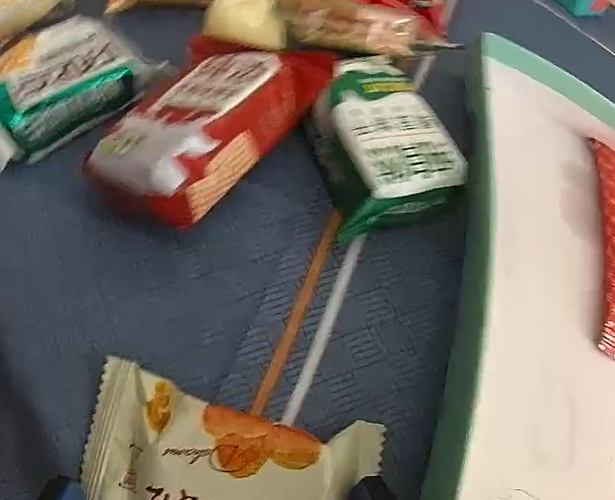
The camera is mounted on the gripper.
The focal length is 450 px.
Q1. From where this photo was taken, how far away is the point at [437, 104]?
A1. About 178 millimeters.

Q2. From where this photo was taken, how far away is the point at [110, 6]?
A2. About 172 millimeters.

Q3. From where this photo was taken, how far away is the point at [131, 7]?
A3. About 188 millimeters.

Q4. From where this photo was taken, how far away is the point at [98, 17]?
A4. About 183 millimeters.

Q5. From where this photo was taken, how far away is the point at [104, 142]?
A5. About 124 millimeters.

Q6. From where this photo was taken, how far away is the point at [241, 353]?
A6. About 119 millimeters.

